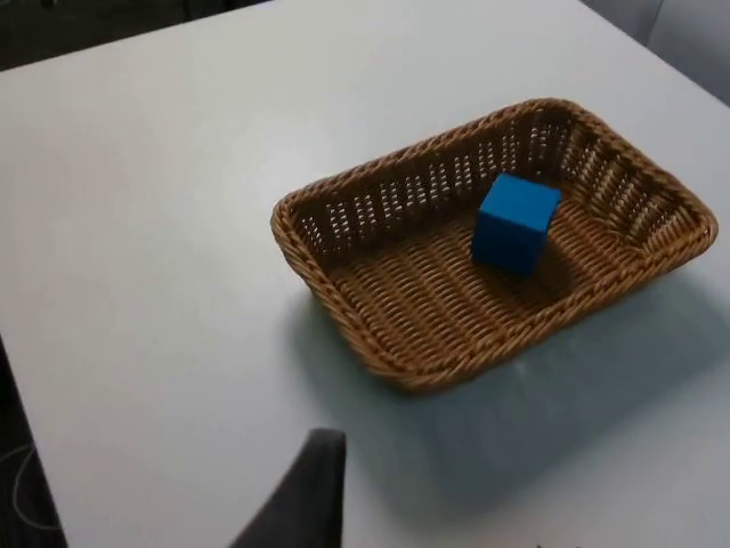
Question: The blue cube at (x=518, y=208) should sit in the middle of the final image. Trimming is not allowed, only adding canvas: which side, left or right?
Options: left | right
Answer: right

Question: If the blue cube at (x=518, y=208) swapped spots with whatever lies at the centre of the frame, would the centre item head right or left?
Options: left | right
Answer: right

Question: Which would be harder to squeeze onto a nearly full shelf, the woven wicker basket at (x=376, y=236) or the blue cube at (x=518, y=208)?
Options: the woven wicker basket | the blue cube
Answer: the woven wicker basket

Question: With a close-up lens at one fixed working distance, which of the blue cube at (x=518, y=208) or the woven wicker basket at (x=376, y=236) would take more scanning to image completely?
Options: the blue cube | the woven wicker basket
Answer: the woven wicker basket

